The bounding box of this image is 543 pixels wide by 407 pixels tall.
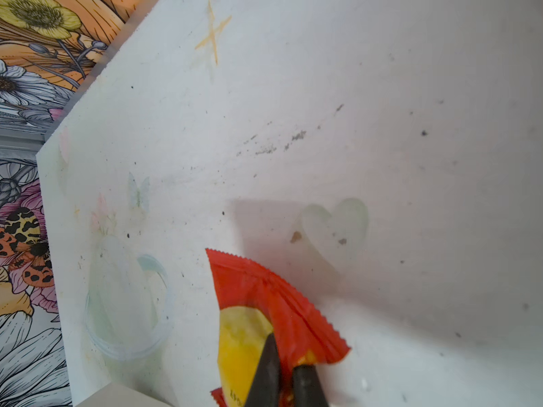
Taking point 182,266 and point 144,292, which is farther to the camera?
point 144,292

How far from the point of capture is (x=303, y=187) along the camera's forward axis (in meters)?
0.116

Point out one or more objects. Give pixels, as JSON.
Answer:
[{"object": "red packet", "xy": [283, 306]}]

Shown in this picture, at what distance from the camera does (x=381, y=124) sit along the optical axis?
92mm

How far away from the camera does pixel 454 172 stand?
78 millimetres

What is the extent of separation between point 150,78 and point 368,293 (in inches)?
8.62

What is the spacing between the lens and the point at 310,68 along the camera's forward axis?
111mm

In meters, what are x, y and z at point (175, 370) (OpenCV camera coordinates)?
(-0.085, 0.142, 0.205)

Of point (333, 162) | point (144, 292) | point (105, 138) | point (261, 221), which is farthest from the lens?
point (105, 138)

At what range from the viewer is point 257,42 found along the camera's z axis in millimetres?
129

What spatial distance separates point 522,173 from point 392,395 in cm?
9.5

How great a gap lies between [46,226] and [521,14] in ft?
2.130

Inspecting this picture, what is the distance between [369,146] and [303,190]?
0.037m

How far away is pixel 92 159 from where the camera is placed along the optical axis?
11.43 inches

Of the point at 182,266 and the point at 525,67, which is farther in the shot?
the point at 182,266

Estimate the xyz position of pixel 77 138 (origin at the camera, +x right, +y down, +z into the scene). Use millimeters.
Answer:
(-251, -79, 318)

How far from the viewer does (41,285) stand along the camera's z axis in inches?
19.03

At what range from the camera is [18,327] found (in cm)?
45.1
